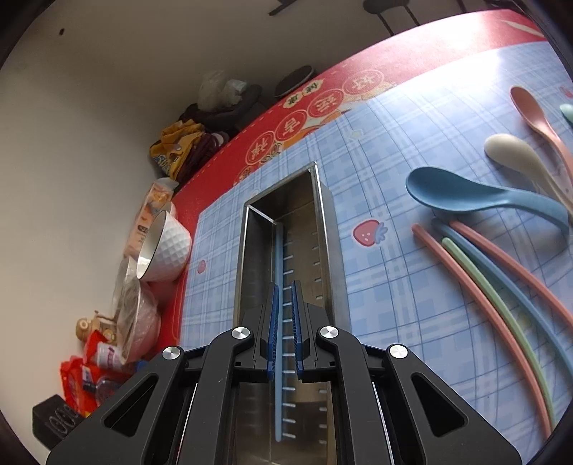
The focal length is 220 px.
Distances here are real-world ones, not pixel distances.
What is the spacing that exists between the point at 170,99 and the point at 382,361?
4.488 feet

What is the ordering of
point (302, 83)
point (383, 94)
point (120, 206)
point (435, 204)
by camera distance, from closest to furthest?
point (435, 204) → point (383, 94) → point (120, 206) → point (302, 83)

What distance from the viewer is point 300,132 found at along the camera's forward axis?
1.012 feet

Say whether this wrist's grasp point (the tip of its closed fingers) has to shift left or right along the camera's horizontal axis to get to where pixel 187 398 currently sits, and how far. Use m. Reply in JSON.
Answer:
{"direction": "left", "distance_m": 0.034}

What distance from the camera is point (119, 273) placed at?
52.6cm

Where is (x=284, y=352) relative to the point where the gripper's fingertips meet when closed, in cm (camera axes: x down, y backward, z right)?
(6.4, -4.6, 0.1)

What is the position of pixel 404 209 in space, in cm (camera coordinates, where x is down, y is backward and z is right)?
(-2.3, -15.7, 9.7)

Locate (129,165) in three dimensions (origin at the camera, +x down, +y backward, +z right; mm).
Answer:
(-302, -723, -634)

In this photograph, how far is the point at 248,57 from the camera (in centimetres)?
80.2

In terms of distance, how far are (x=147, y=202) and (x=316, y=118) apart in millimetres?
587

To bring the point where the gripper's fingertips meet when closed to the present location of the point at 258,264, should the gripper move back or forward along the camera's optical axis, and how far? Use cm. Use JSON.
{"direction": "forward", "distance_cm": 8.8}

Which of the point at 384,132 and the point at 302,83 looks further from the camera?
the point at 302,83

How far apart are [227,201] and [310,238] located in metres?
0.209

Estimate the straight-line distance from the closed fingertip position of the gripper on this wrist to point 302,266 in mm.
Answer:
78

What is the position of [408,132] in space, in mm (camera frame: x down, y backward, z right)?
(-106, -178, 126)

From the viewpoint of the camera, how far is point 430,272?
125mm

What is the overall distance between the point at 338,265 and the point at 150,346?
1.307 ft

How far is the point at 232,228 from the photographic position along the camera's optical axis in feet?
1.044

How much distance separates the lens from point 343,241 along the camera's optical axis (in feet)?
0.608

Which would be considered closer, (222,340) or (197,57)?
(222,340)

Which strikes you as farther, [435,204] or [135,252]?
[135,252]

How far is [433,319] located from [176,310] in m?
0.377

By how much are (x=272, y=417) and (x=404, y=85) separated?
39.4 centimetres

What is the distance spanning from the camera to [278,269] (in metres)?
0.220

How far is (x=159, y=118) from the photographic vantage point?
910mm

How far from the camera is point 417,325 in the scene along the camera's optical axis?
11.7cm

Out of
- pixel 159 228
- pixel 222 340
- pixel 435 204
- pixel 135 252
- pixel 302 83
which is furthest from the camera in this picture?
pixel 302 83
